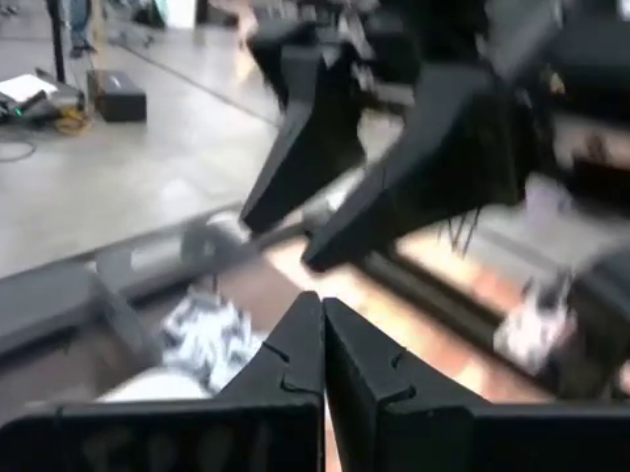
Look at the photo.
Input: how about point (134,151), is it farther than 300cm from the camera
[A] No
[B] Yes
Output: A
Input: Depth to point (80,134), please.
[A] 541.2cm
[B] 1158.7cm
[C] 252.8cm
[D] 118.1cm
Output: C
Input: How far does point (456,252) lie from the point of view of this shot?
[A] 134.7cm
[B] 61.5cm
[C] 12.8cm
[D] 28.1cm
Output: B
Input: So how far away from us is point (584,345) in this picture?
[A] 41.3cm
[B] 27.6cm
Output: A
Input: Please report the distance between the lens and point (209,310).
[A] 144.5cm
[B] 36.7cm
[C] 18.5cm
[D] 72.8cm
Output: B
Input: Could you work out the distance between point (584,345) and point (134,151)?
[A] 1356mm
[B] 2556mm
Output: B
